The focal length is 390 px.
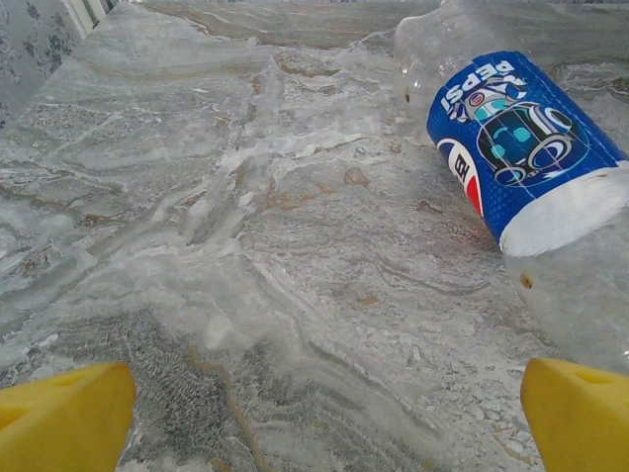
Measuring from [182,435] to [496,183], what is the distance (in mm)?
157

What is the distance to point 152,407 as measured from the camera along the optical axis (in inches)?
5.83

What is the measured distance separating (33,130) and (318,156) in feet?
0.634

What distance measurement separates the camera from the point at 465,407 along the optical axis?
0.466 ft

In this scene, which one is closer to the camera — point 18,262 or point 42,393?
point 42,393

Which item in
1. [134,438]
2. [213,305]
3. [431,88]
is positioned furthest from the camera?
[431,88]

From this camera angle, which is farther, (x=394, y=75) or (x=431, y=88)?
(x=394, y=75)

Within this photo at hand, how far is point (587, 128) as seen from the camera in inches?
5.83

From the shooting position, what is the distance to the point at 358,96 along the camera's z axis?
26.1 centimetres

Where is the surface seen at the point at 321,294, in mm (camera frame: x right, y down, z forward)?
(3, 26, 173)

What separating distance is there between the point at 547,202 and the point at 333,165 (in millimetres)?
114

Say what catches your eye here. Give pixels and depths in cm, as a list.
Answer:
- blue Pepsi bottle [512, 128]: 15.7 cm

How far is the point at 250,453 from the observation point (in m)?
0.137

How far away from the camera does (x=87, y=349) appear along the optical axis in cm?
16.3

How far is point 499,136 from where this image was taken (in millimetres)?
160

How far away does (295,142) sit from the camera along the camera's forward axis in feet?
0.775

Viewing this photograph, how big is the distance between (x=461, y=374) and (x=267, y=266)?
95mm

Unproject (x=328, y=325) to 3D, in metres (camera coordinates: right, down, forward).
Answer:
(0.006, 0.038, 0.165)
